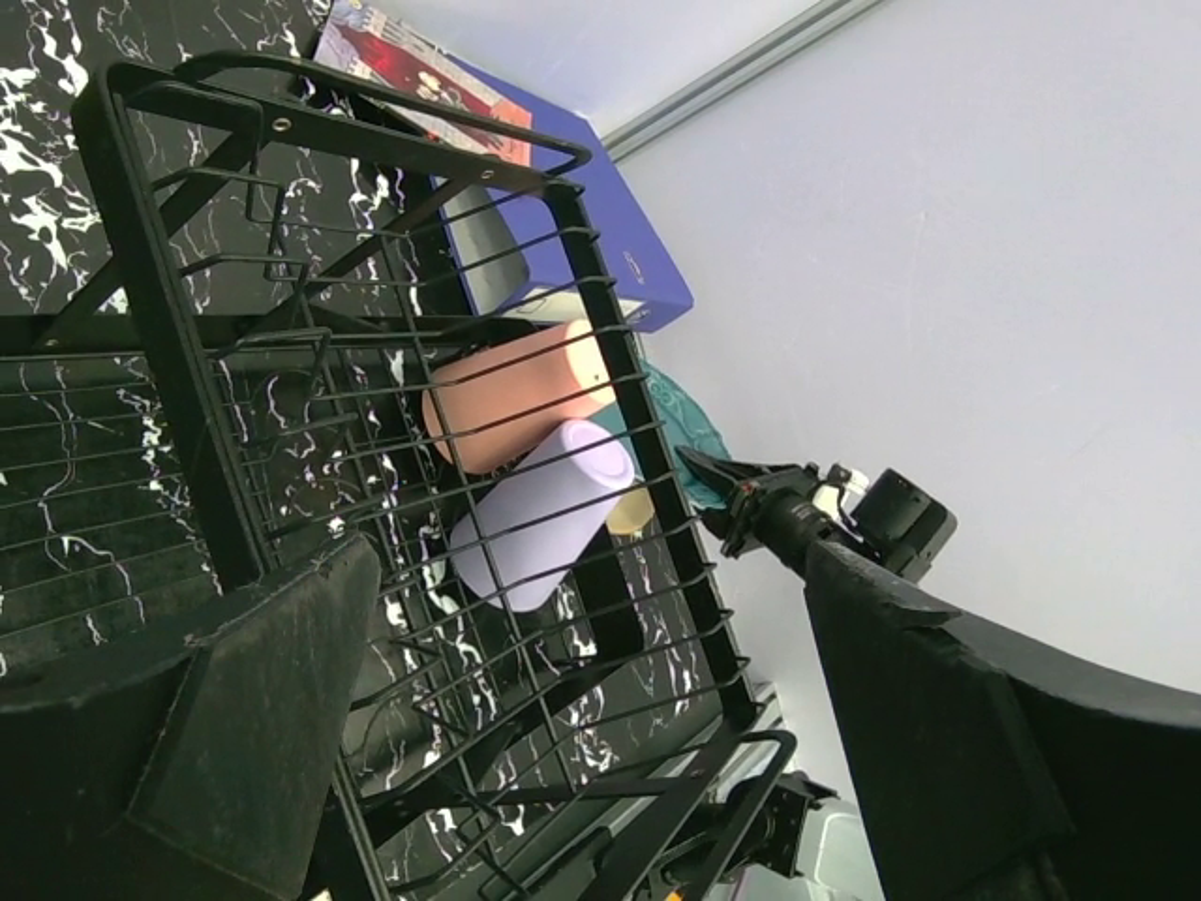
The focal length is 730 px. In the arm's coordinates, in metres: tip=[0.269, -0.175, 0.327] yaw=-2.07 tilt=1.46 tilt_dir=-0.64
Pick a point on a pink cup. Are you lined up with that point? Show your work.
Pink cup: pixel (477, 398)
Where the gripper would land if lowered vertically: (23, 715)
Error right in the picture ≈ 0.172 m
Error up in the picture ≈ 0.232 m
Picture right, in the arm's axes = (cos(yaw), sin(yaw)) = (cos(-2.07), sin(-2.07)) = (-0.479, -0.878)
Picture up, in the arm's axes = (-sin(yaw), cos(yaw)) = (0.878, -0.479)
Move = error right * picture right + error up * picture up = 0.172 * (-0.479, -0.878) + 0.232 * (0.878, -0.479) = (0.121, -0.262) m
New position = tip + move = (0.269, -0.175) + (0.121, -0.262) = (0.390, -0.437) m
Distance to move = sqrt(0.121^2 + (-0.262)^2) = 0.289 m
Lined up (within 0.02 m)? 0.289 >= 0.02, so no
